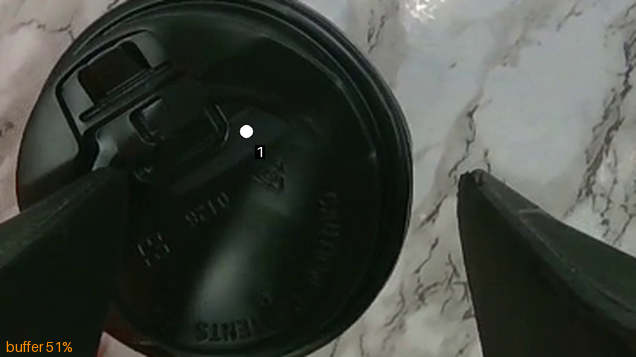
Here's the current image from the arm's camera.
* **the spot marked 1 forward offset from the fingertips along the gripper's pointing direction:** 0.7 cm
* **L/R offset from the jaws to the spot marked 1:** 0.9 cm to the left
